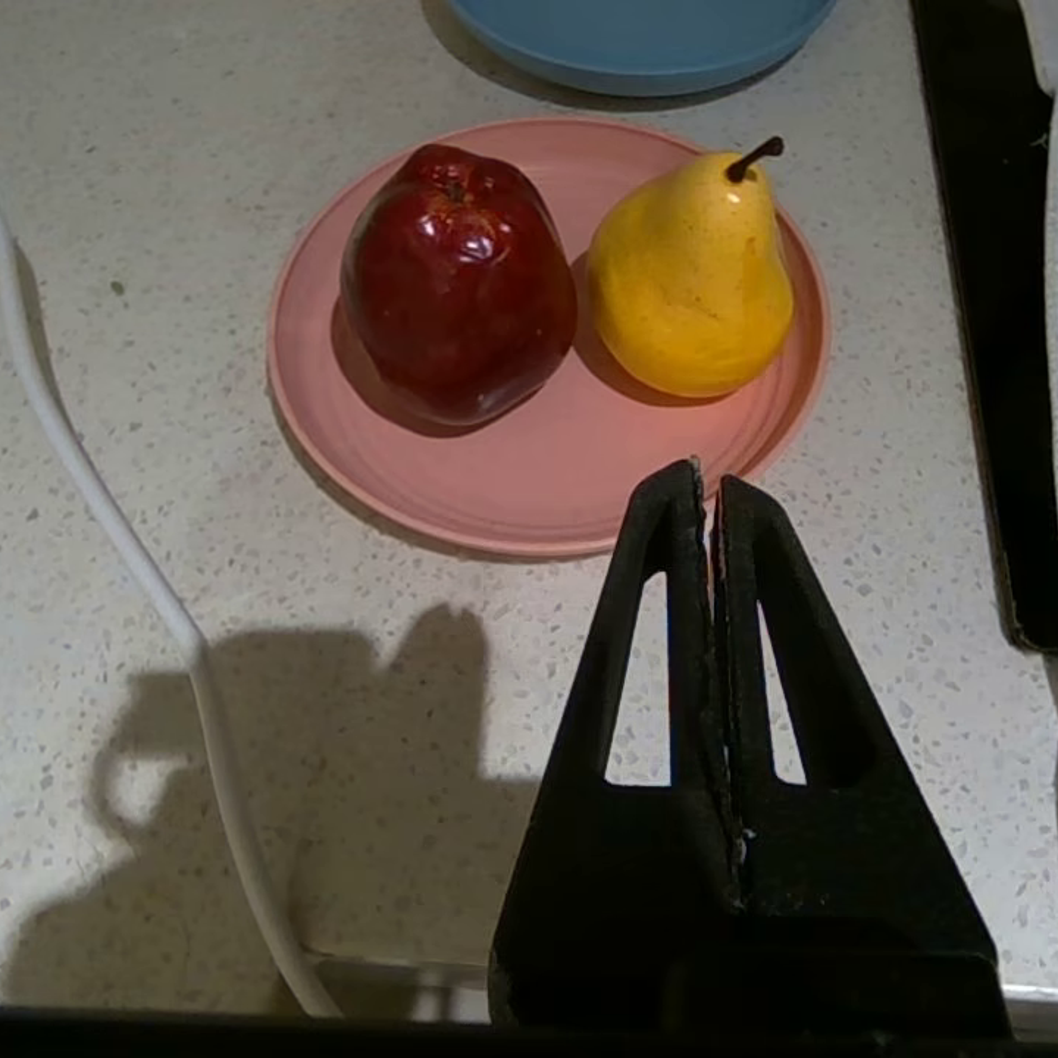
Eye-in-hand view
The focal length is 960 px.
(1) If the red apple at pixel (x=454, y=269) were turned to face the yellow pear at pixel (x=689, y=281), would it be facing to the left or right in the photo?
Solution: Right.
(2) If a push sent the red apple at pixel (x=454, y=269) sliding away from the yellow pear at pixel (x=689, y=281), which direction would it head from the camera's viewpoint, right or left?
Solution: Left.
